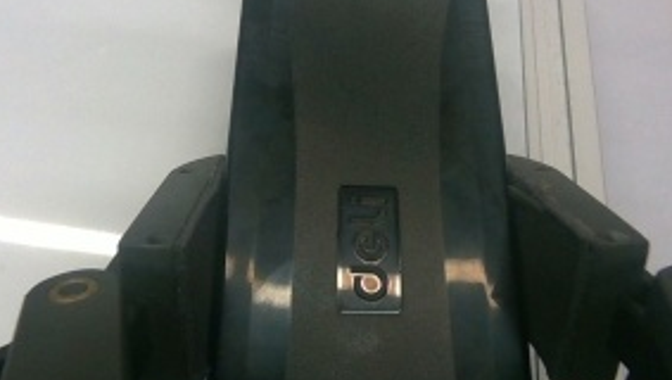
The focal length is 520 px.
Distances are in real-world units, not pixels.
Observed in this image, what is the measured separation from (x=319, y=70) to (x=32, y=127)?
81 millimetres

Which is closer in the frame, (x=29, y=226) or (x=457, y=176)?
(x=457, y=176)

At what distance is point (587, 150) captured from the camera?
0.126m

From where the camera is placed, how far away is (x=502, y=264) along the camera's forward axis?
8.0 cm

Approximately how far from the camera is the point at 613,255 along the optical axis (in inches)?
2.65

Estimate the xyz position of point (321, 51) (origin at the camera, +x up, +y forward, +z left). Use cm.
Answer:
(2.5, 9.2, 0.3)

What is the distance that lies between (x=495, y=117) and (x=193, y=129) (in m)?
0.073

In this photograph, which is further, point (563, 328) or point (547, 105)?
point (547, 105)

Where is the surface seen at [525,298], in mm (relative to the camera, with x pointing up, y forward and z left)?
(-17, 81, -30)

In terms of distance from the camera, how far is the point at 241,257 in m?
0.079

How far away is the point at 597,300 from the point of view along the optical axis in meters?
0.070

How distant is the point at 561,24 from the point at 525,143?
0.040 meters

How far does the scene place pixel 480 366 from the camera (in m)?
0.074

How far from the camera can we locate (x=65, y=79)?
0.131m

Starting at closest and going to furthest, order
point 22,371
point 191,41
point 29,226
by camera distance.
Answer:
point 22,371
point 29,226
point 191,41

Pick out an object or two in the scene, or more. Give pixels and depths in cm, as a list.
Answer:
- black whiteboard eraser (364, 236): 8.0 cm

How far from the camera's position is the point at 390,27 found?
0.094m
